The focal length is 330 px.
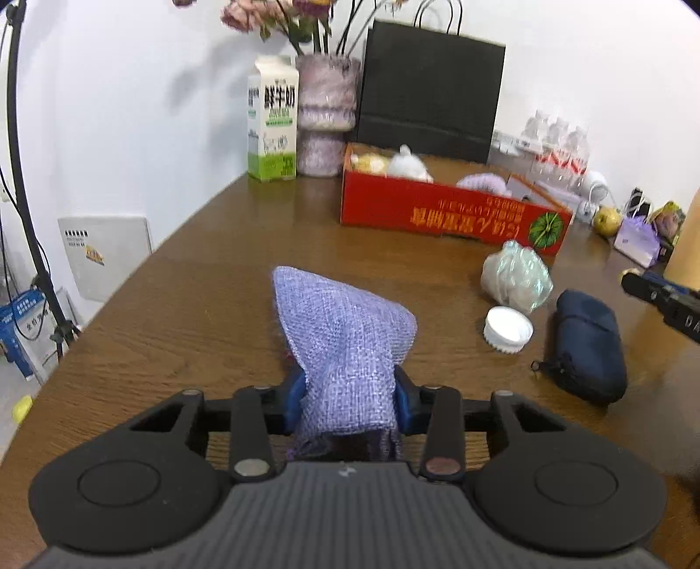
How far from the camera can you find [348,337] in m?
0.139

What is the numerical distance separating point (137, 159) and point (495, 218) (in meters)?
0.850

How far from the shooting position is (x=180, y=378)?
0.615 feet

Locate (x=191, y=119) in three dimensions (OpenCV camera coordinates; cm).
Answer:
(-37.4, -41.2, 63.8)

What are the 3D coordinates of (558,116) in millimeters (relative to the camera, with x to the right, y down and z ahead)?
(511, -425, 583)

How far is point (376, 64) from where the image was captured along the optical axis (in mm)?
487

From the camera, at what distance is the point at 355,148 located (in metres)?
0.561

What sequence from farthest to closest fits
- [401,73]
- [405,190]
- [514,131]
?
[514,131] → [401,73] → [405,190]

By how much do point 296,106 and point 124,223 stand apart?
0.640 metres

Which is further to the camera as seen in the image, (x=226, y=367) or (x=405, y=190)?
(x=405, y=190)

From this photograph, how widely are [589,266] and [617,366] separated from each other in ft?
0.955

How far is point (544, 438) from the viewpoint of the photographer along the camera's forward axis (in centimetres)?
6.3

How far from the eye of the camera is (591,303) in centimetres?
26.0

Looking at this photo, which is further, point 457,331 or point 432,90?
point 432,90

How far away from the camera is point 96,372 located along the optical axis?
0.175 metres

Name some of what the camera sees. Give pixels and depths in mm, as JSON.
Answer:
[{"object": "black paper bag", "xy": [431, 90], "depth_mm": 503}, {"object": "wooden table", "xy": [183, 306], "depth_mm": 248}, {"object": "milk carton", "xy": [273, 119], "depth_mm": 501}, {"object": "white screw cap", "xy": [508, 330], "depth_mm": 236}, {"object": "dark blue zip case", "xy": [589, 345], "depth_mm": 210}, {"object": "lavender burlap pouch", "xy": [345, 345], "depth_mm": 136}]

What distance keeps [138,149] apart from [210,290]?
69.8 centimetres

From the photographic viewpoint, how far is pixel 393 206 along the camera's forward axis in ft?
1.281
